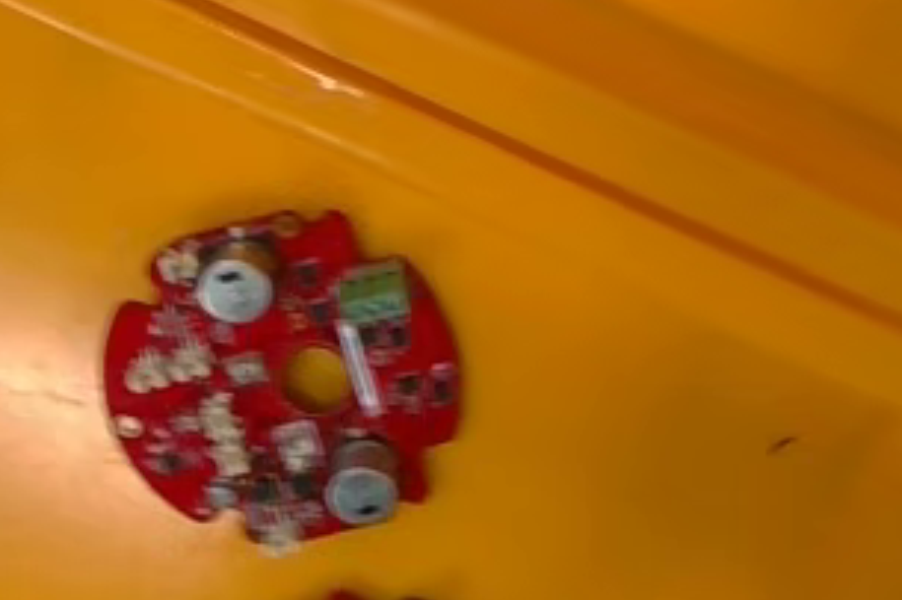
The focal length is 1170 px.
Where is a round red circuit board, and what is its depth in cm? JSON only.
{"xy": [205, 394], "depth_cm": 29.7}
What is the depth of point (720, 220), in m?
0.219
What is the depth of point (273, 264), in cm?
28.3
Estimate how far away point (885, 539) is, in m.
0.272
